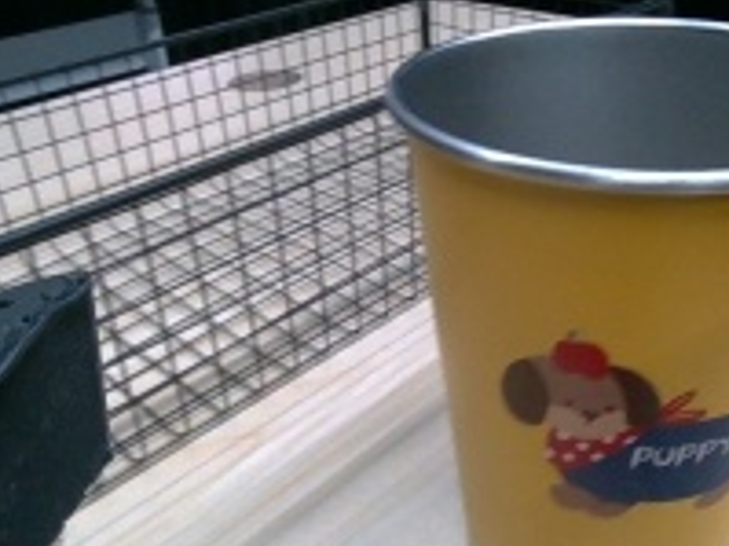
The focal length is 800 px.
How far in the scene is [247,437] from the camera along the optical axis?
22.9 cm

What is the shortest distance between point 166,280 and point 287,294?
0.052m

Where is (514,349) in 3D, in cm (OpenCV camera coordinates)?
(2.5, 1.2, 12.9)

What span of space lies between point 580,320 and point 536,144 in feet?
0.219

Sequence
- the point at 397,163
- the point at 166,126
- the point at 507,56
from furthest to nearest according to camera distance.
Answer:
the point at 166,126 → the point at 397,163 → the point at 507,56

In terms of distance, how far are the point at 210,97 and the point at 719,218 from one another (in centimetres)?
45.2

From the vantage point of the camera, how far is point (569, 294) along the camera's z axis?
0.116 m

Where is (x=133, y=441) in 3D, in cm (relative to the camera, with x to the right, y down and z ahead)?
(-6.6, 4.8, 23.2)

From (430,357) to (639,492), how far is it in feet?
0.401

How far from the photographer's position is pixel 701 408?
0.408 feet

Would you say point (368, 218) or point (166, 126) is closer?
point (368, 218)

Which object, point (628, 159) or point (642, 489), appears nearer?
point (642, 489)

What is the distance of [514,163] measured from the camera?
4.22 inches

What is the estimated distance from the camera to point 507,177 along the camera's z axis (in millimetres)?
111

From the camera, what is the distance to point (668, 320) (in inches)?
4.49

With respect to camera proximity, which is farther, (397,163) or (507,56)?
(397,163)

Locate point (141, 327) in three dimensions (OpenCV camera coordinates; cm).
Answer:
(-7.8, 1.9, 28.5)

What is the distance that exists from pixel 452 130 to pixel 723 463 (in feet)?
0.261

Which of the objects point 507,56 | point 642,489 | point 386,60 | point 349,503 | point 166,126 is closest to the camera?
point 642,489

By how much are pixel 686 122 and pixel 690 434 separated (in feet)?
0.244

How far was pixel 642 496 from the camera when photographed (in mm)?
136

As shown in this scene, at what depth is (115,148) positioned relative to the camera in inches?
17.47

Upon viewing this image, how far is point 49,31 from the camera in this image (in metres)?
1.904
